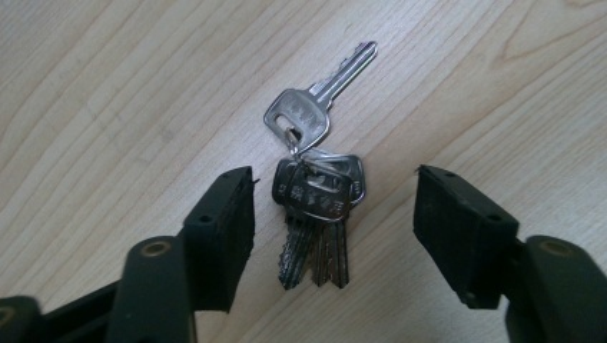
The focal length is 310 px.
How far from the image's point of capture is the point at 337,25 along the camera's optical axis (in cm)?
12.0

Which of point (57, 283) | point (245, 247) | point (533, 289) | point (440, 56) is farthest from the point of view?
point (57, 283)

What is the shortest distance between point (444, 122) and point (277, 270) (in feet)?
0.29

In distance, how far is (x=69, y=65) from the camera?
13.6cm

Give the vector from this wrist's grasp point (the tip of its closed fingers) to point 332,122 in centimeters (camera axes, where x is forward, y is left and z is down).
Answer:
(0.7, -0.2, -2.7)

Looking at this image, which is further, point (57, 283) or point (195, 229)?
point (57, 283)

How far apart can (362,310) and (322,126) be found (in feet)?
0.24

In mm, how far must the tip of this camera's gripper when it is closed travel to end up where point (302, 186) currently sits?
10

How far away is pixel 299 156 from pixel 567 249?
0.08 meters

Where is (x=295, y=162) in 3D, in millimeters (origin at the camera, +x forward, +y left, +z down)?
(119, 3, -4)

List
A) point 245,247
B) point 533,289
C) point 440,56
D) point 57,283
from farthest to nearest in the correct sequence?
1. point 57,283
2. point 440,56
3. point 245,247
4. point 533,289

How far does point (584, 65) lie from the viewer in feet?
0.36

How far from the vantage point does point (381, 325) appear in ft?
0.40

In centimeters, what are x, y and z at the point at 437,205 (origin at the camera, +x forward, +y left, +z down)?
(8.4, -3.6, 0.9)

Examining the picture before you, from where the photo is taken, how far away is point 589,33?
0.11 meters

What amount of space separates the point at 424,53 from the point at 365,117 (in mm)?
32

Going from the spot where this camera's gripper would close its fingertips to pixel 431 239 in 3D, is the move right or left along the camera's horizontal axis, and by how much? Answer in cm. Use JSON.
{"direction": "right", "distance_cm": 2.7}

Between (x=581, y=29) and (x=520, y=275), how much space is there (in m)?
0.10

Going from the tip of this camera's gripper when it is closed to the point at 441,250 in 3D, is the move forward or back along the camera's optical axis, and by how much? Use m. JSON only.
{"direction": "back", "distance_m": 0.031}

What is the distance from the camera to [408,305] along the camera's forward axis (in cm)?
11.9

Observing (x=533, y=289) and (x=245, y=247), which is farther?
(x=245, y=247)

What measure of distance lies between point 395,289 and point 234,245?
0.238 feet

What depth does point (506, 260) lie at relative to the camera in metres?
0.07

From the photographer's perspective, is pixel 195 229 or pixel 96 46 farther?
pixel 96 46

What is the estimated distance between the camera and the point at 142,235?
5.25 inches

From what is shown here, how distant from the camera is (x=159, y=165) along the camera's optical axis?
13.1cm

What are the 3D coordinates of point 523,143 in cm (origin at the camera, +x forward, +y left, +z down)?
(11.2, -8.0, -1.0)
